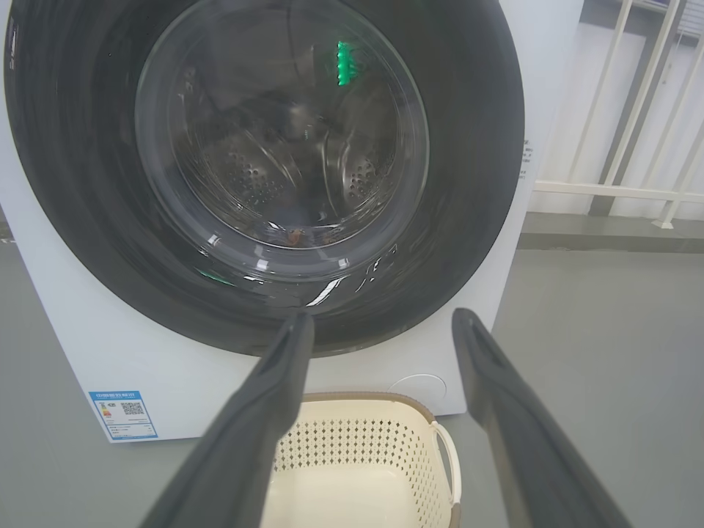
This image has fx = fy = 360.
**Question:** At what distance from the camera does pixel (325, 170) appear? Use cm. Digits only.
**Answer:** 40.5

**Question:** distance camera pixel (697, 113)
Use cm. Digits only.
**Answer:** 107.8

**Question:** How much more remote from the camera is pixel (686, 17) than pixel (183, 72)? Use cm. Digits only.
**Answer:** 56.7

